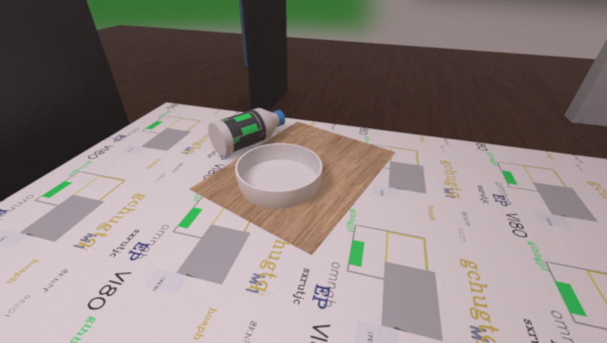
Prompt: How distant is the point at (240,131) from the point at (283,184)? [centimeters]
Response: Approximately 12.8 centimetres.

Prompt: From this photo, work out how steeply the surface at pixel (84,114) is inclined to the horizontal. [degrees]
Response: Approximately 90°.

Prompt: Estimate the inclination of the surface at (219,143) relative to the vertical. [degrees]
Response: Approximately 0°.

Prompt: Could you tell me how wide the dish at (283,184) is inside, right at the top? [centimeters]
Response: Approximately 12.4 centimetres.

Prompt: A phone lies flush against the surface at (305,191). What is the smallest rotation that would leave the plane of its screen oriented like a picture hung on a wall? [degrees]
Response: Approximately 4°.

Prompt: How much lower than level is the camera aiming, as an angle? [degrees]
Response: Approximately 35°.

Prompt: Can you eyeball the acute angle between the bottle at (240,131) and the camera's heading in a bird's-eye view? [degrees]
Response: Approximately 48°.

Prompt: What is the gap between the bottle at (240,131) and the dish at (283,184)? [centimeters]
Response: Approximately 4.0 centimetres.

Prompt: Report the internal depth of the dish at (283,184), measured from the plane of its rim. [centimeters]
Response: Approximately 2.9 centimetres.

